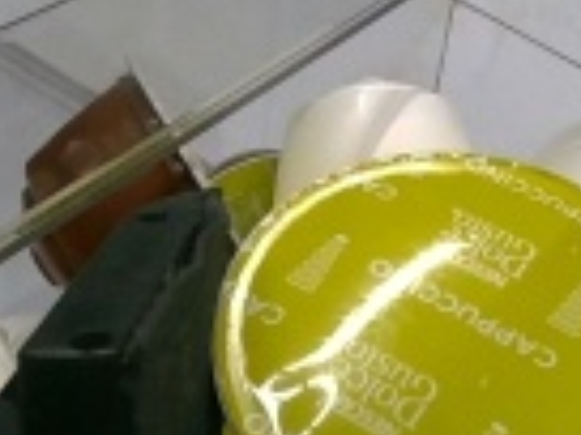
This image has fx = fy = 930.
Query: What distance separates the spot at (53, 420) from the camera?
(A) 12.1cm
(B) 33.1cm
(C) 20.0cm
(D) 7.3cm
Result: (D)
Query: What's the camera's distance to the yellow-lidded cappuccino capsule at (476, 364)?
(A) 5.6cm
(B) 8.7cm
Result: (B)
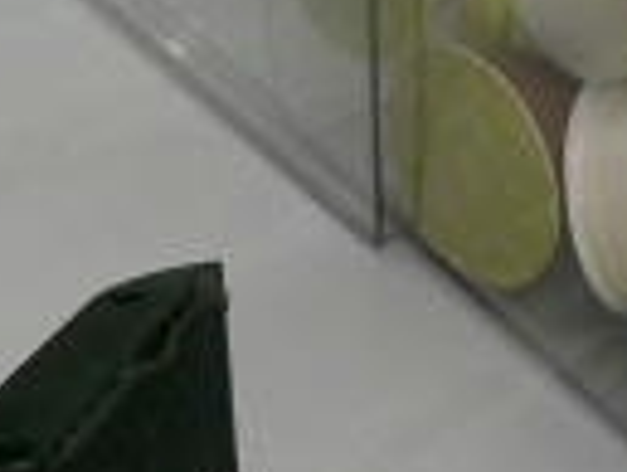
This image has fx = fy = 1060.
Query: What distance separates the spot at (488, 177) from the camera?
(A) 26.5cm
(B) 57.2cm
(C) 123.6cm
Result: (A)
Query: What's the camera's distance to the spot at (551, 148)?
(A) 88.0cm
(B) 46.2cm
(C) 12.7cm
(D) 24.2cm
Result: (D)
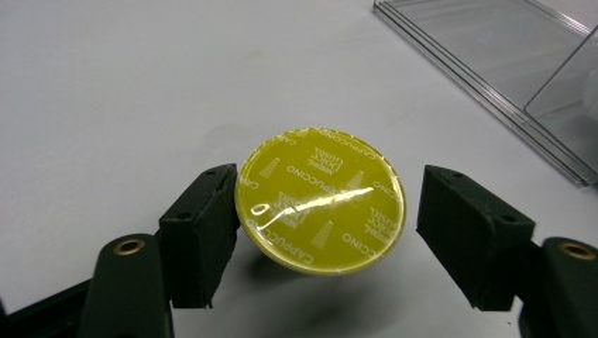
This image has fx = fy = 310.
Query: What distance separates the spot at (200, 221) from the camera?
(A) 25.7cm
(B) 13.9cm
(C) 7.5cm
Result: (C)
Query: What's the camera's distance to the spot at (476, 262)?
(A) 5.6cm
(B) 3.9cm
(C) 11.7cm
(D) 8.1cm
Result: (D)
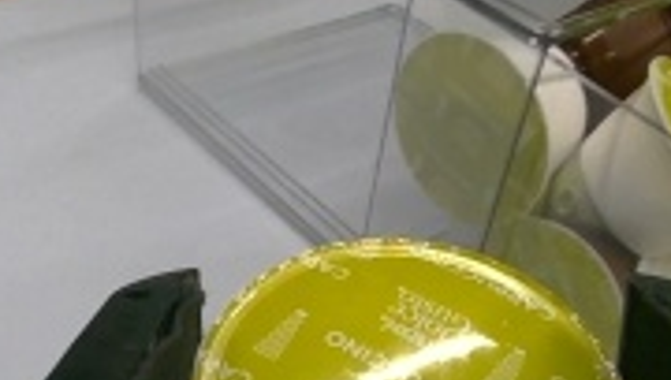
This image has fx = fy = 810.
Query: What distance separates the spot at (311, 344) from the camera?
(A) 5.3cm
(B) 9.6cm
(C) 17.2cm
(D) 3.0cm
Result: (B)
Query: What's the camera's distance to the spot at (307, 288)?
(A) 10.4cm
(B) 22.7cm
(C) 15.3cm
Result: (A)
